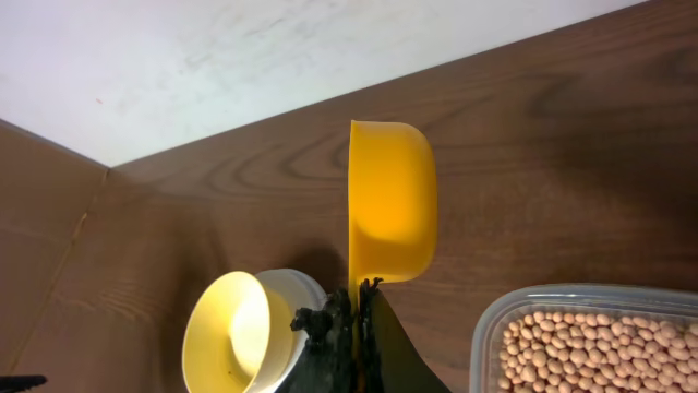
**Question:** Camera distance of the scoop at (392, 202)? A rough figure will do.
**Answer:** 4 inches.

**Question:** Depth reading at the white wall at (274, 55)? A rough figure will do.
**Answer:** 18 inches.

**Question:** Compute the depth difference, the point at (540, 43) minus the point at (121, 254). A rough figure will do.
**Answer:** -13 inches.

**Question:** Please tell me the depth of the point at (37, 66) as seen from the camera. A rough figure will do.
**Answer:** 23 inches.

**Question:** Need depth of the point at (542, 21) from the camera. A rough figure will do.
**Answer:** 14 inches.

